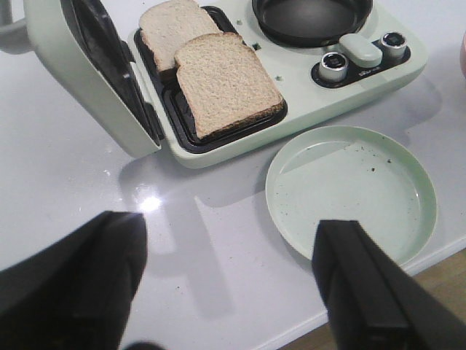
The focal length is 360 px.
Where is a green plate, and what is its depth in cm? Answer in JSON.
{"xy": [336, 173], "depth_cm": 43.1}
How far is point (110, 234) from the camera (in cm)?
10.0
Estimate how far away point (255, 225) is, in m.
0.410
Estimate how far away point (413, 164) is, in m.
0.416
